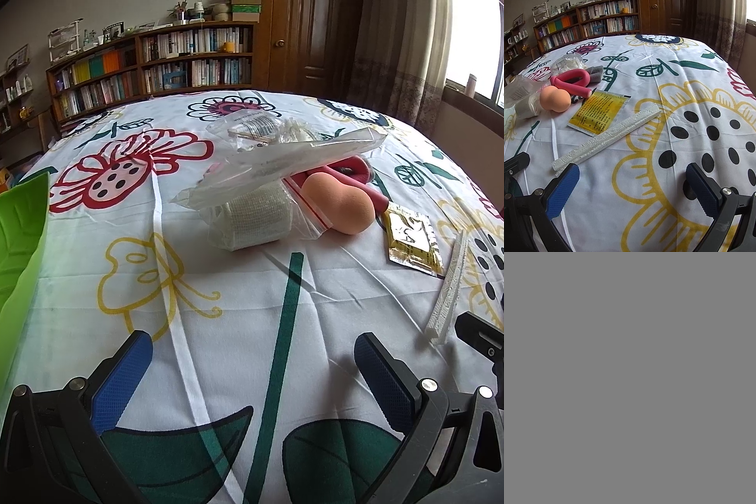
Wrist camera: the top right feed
range the grey cloth located at (x=597, y=72) to the sponge located at (x=555, y=100) (cm): 8.9
distance camera to the grey cloth located at (x=597, y=72) (cm): 20.6
camera range to the white foam strip located at (x=609, y=138) (cm): 13.4
required jaw opening for the white foam strip located at (x=609, y=138) (cm): 1.6
